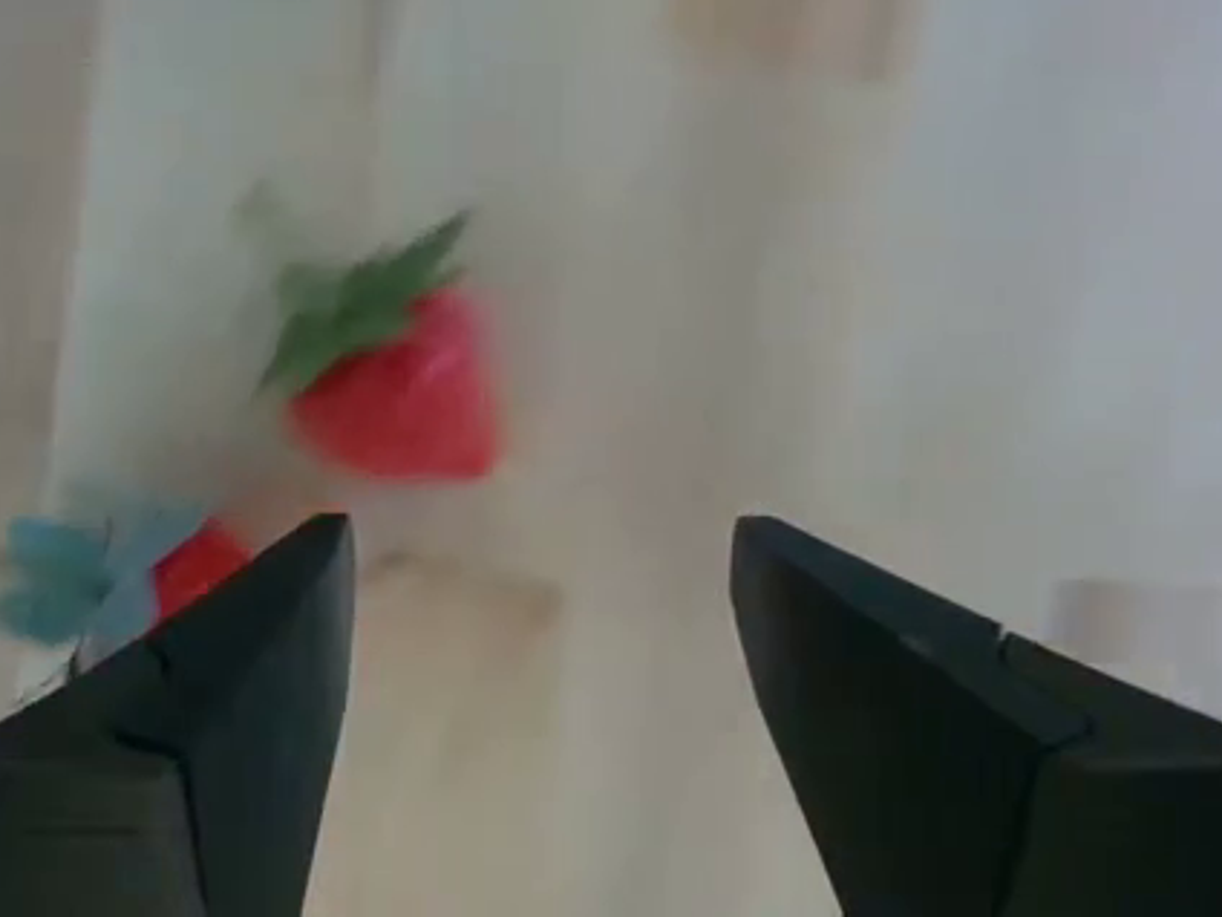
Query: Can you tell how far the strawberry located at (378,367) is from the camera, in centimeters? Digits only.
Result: 15.7
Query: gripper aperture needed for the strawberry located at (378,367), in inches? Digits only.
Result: 1.5
